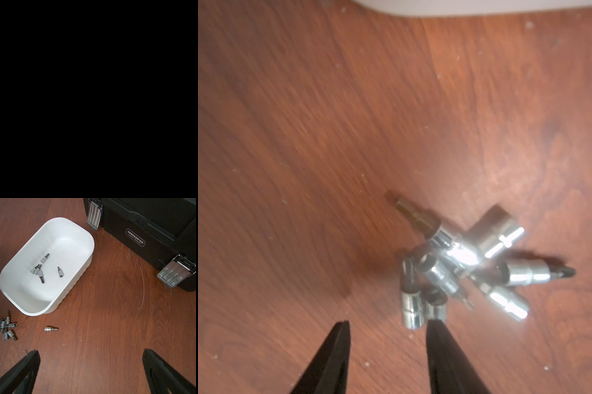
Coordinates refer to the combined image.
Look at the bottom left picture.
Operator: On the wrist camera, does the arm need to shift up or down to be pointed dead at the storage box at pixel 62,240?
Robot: up
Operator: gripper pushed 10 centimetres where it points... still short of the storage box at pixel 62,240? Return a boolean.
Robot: true
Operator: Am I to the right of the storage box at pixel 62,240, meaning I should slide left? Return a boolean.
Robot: true
